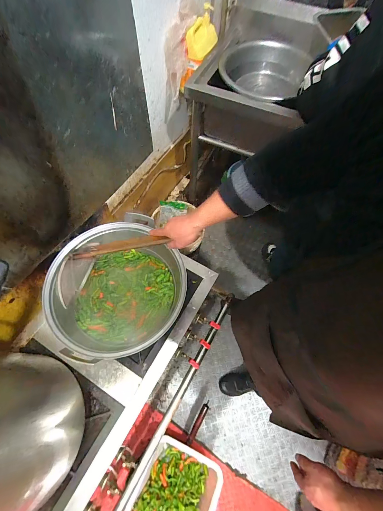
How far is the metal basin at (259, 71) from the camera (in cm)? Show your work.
Endpoints: (218, 65), (309, 65)
True size ~ 39.5 cm
Size in the image = 309 - 218 = 91 px
Focal length ~ 230 px
Depth = focal length * true size / size in the image = 230 * 39.5 / 91 = 99.8 cm
